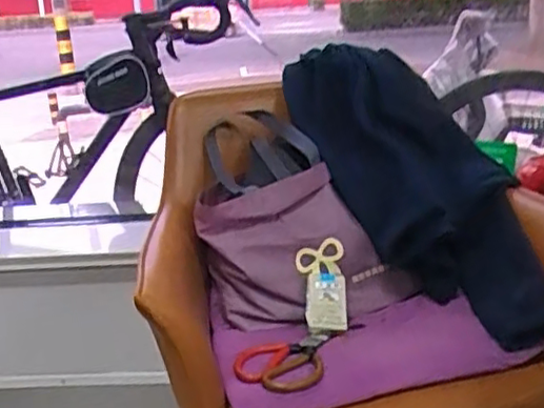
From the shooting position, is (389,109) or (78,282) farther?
(78,282)

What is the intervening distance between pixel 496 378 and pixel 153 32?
1400mm

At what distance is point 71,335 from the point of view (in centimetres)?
145.3

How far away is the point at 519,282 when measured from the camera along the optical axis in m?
0.92

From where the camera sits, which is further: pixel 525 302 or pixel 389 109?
pixel 389 109

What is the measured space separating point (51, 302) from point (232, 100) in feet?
2.09

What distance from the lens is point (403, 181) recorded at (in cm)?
101.4

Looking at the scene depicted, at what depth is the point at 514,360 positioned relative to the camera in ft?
2.89

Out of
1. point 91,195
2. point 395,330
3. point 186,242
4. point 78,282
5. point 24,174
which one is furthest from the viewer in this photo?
point 24,174

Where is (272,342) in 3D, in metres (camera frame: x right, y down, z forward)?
(0.000, 0.189, 0.952)

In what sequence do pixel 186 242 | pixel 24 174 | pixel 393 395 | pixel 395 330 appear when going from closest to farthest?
pixel 393 395 < pixel 395 330 < pixel 186 242 < pixel 24 174

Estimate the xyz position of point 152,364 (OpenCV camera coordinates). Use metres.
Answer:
(-0.250, 0.334, 1.437)

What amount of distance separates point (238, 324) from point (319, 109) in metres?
0.36

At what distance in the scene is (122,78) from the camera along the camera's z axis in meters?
1.76

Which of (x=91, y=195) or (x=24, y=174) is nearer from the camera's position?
(x=91, y=195)

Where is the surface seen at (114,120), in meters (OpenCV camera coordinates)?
(-0.385, -0.204, 1.680)

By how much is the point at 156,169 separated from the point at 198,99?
79.0cm

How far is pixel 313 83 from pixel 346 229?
0.25m

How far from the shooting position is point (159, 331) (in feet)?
2.64

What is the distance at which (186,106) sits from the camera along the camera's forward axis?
109.4cm

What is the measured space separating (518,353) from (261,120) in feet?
1.70

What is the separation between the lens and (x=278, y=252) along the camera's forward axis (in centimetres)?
104.2

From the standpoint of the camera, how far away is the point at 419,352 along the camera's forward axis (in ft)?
2.97
